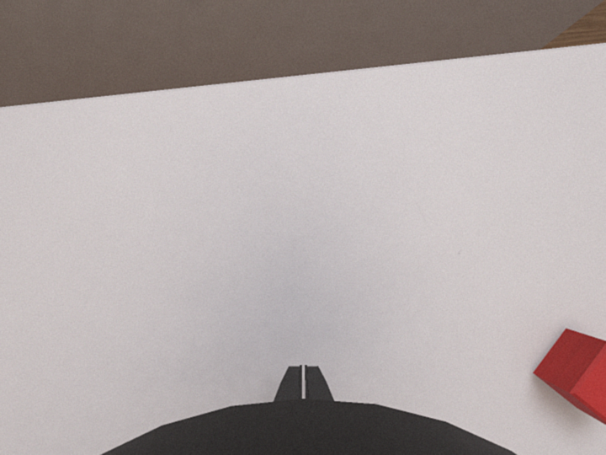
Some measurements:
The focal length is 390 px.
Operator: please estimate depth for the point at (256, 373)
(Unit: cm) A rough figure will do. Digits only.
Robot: 19
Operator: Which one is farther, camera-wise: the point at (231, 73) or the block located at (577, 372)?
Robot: point at (231, 73)
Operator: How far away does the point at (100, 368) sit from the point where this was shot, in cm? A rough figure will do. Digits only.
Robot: 18
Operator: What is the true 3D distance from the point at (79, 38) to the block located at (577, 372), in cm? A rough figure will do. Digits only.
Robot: 90
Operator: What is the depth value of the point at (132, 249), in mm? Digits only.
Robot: 185
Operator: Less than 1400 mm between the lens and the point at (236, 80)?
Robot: yes
